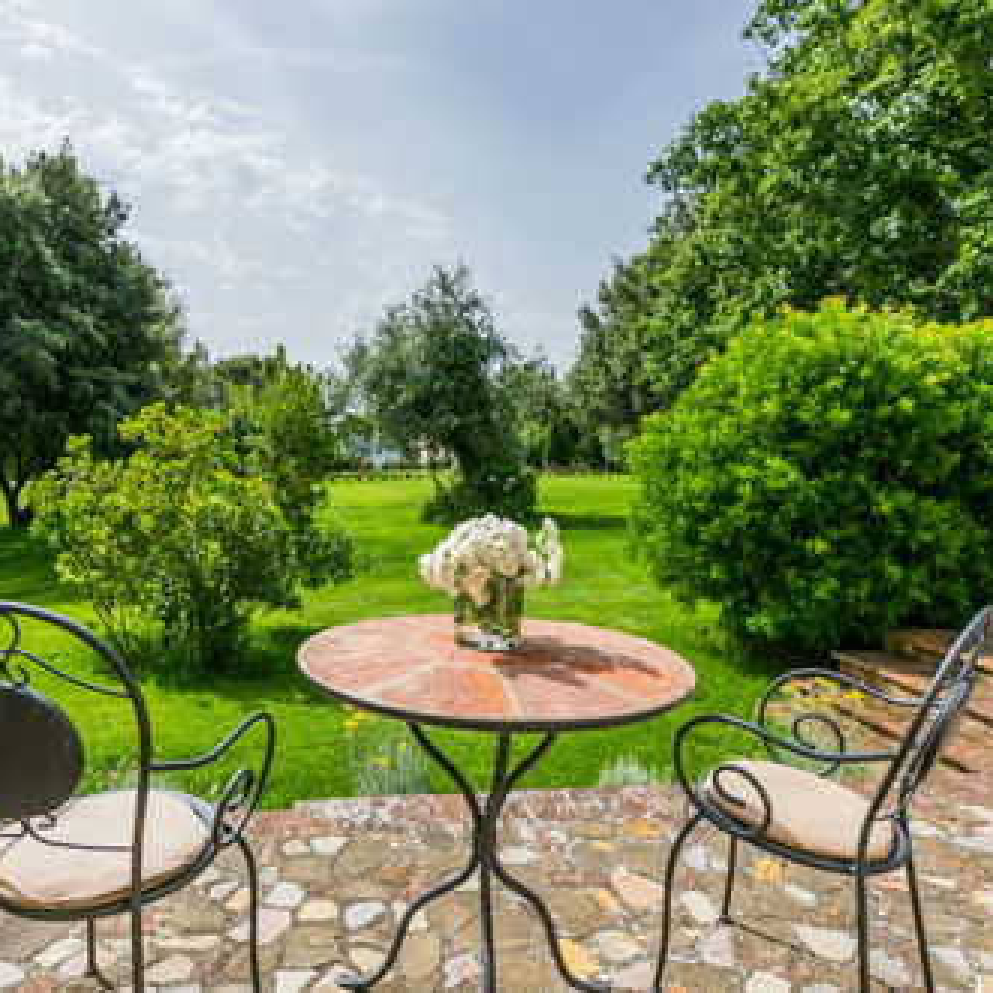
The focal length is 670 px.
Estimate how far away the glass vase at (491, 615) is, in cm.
216.8
